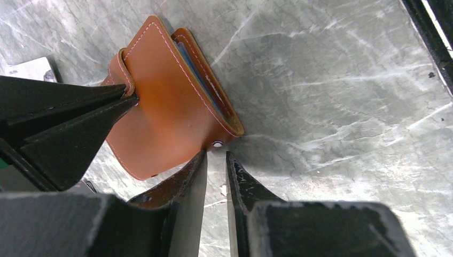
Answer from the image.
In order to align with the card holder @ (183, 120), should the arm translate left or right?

Left.

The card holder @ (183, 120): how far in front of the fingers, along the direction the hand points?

13 millimeters.

